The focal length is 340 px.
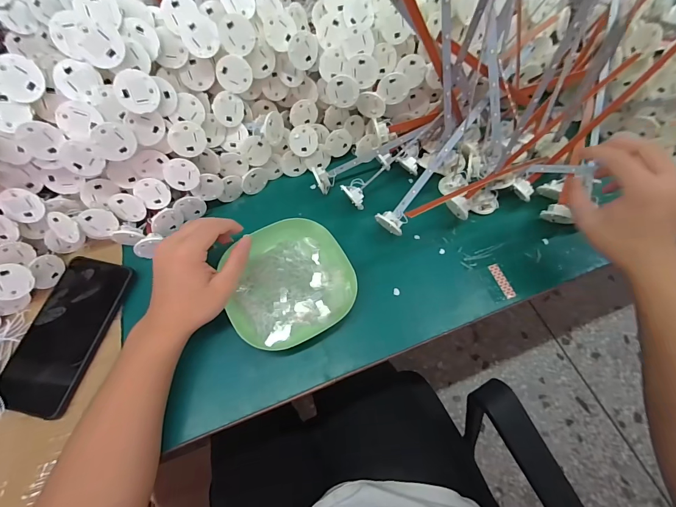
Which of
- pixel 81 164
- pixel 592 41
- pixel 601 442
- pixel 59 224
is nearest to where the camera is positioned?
pixel 81 164

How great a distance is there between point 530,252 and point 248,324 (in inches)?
13.82

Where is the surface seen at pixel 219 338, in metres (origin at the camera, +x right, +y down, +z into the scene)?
(-0.125, 0.090, 0.359)

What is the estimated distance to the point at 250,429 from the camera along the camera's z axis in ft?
1.971

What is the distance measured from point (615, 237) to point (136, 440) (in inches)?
18.84

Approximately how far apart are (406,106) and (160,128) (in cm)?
32.2

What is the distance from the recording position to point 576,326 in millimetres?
1152

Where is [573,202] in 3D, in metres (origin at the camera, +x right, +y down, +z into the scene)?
(0.248, -0.054, 0.357)

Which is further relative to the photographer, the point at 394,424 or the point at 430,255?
the point at 394,424

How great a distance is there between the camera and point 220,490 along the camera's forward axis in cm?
55.4

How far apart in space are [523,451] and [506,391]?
78mm

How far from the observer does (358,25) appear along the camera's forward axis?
0.389 metres

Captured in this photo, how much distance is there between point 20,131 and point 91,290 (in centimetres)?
27.0

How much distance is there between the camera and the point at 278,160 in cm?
45.9

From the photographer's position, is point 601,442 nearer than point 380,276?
No

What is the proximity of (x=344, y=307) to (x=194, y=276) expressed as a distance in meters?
0.160

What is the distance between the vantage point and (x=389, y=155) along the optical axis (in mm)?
455

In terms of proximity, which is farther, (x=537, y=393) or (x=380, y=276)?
(x=537, y=393)

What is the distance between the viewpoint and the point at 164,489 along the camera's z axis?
2.162 feet

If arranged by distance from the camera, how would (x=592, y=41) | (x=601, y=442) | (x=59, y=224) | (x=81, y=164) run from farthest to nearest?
(x=601, y=442) → (x=592, y=41) → (x=59, y=224) → (x=81, y=164)

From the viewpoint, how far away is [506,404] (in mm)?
493

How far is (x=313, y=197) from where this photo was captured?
1.515ft

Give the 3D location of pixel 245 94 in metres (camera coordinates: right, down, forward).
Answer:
(-0.116, -0.199, 0.426)
